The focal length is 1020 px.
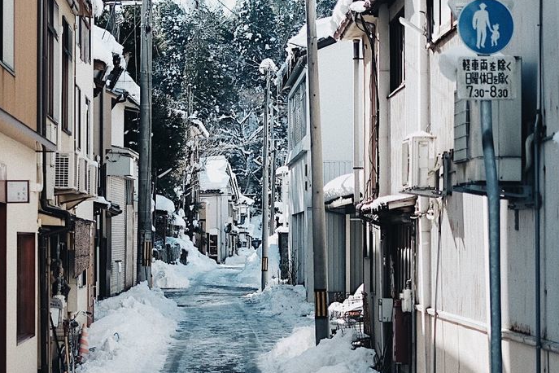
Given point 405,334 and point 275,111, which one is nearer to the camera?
point 405,334

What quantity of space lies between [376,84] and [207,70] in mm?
53234

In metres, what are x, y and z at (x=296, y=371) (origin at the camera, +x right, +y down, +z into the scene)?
(0.30, 3.30, 18.22)

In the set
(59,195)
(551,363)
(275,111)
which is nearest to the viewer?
(551,363)

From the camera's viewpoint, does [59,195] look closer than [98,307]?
Yes

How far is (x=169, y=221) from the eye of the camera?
201 ft

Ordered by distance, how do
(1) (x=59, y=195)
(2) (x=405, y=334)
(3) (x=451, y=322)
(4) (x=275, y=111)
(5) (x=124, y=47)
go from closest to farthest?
(3) (x=451, y=322) → (2) (x=405, y=334) → (1) (x=59, y=195) → (5) (x=124, y=47) → (4) (x=275, y=111)

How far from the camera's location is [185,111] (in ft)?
199

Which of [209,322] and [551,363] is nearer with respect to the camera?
[551,363]

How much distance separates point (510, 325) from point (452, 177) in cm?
224

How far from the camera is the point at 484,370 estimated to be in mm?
10504

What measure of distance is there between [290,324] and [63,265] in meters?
10.5

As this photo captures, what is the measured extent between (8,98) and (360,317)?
10.9 meters

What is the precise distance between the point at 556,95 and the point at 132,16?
4006cm

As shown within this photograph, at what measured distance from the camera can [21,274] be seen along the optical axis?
15.5 m

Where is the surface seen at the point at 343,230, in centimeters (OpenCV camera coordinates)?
(178, 123, 2840)

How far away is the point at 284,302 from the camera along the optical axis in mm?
34097

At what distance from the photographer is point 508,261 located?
9766 millimetres

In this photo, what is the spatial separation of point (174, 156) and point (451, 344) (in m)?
38.5

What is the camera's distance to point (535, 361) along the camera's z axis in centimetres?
886

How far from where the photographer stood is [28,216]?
15.3 m

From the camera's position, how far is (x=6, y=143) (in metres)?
13.8

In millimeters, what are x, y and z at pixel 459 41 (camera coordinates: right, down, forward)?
(2028, -1639, 11572)
